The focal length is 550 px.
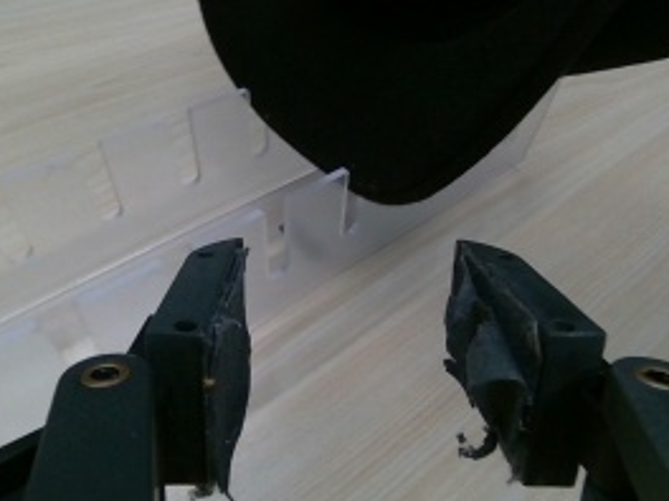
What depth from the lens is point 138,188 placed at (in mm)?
223

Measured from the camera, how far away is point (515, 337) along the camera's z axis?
85mm

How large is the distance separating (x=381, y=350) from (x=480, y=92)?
0.12m

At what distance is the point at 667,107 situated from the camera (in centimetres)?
40.5

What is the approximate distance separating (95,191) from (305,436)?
134 mm

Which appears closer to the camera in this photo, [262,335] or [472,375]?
[472,375]

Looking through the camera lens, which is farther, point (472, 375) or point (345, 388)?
point (345, 388)

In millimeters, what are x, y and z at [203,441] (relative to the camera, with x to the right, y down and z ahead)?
(-18, 27, 76)

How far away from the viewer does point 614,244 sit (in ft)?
0.98

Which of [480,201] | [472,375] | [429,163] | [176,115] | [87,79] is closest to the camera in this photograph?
[472,375]

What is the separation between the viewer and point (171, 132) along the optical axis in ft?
0.73

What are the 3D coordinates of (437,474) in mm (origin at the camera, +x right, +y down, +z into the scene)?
(37, 82, 202)

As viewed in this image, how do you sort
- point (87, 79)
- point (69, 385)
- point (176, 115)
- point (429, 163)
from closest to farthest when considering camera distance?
point (69, 385) → point (429, 163) → point (176, 115) → point (87, 79)

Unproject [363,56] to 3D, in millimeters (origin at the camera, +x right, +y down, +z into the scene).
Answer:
(10, -68, 194)

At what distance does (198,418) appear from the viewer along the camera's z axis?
0.245 ft

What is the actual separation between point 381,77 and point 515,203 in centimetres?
15.0

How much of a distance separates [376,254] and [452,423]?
0.09m

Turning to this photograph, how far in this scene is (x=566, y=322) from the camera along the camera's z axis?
79mm

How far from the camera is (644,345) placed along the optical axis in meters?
0.25

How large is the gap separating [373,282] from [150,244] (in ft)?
0.34

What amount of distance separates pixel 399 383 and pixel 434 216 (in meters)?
0.10

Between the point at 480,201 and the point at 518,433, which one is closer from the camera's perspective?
the point at 518,433

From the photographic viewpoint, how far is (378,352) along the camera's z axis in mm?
235
